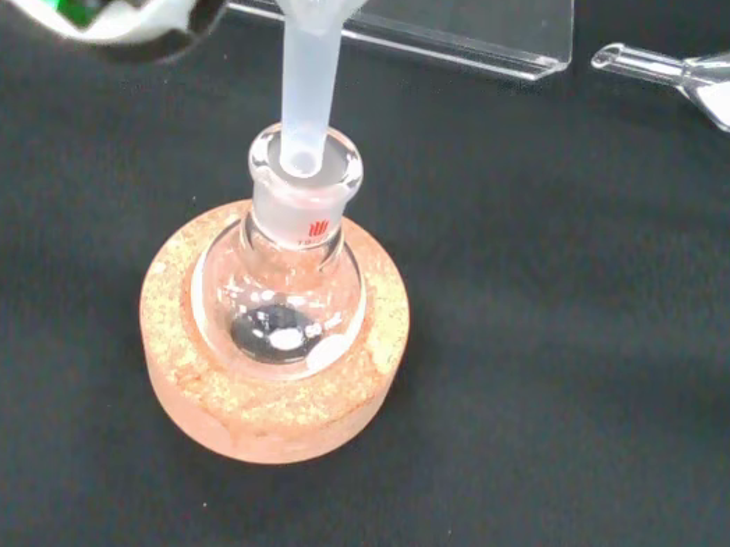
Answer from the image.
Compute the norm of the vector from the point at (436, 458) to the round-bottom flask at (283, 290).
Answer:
7.6 centimetres
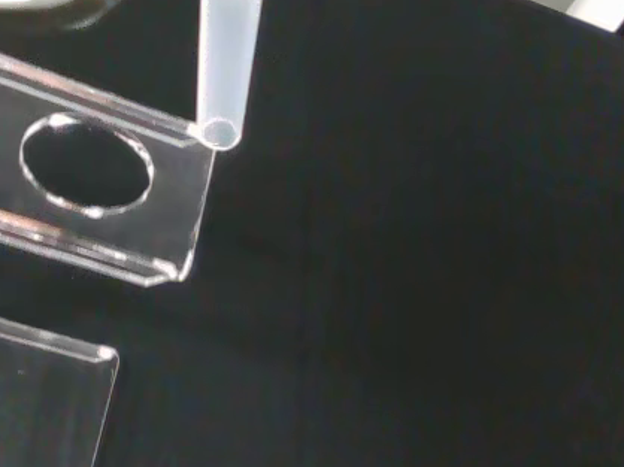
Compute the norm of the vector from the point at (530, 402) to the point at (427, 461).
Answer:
10.0 centimetres
